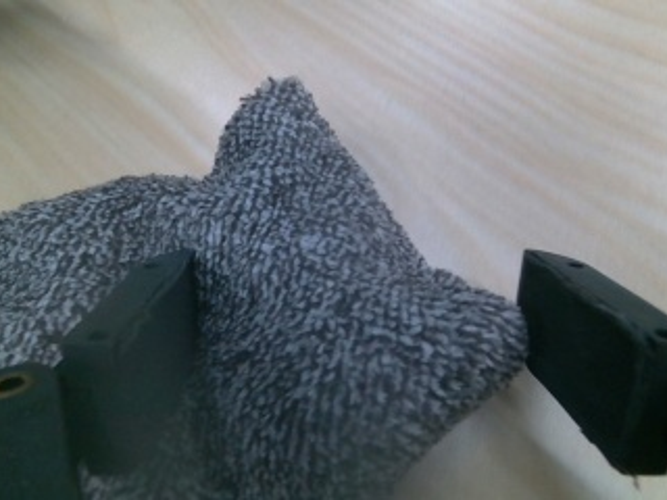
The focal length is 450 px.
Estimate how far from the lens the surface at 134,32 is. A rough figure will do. The camera is 16 centimeters from the surface at 134,32.
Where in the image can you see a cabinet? I can't spot any cabinet.
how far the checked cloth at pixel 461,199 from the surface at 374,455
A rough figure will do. This image doesn't seem to have a checked cloth in it.
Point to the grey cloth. 315,303
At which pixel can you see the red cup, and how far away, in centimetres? I can't answer that: there isn't a red cup in the photo.
